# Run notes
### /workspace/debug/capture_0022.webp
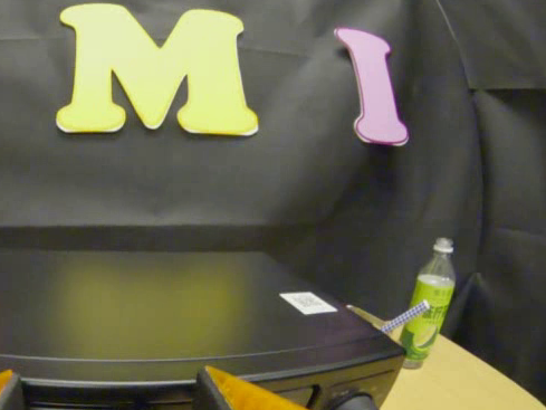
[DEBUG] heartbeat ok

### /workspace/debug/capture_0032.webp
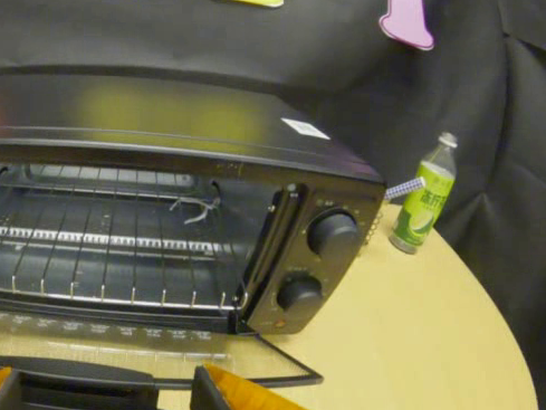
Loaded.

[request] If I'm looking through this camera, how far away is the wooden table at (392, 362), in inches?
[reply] 13.3
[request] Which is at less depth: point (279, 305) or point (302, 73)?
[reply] point (279, 305)
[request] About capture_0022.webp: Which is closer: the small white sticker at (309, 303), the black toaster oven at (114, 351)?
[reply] black toaster oven
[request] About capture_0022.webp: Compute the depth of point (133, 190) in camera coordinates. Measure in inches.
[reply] 21.1
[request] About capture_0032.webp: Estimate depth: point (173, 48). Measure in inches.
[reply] 21.5
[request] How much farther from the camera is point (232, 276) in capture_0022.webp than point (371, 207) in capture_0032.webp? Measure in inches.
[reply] 1.6
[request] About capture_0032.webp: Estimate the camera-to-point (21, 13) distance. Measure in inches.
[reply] 16.6
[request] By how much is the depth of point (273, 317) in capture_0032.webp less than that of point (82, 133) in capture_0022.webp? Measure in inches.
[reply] 8.7
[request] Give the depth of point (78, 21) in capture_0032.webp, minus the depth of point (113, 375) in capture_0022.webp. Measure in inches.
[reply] 13.4
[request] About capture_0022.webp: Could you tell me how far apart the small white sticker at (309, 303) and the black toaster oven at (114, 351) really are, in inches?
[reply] 5.6
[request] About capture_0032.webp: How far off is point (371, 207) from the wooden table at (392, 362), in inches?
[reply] 8.2
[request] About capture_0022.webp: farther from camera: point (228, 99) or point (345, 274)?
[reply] point (345, 274)
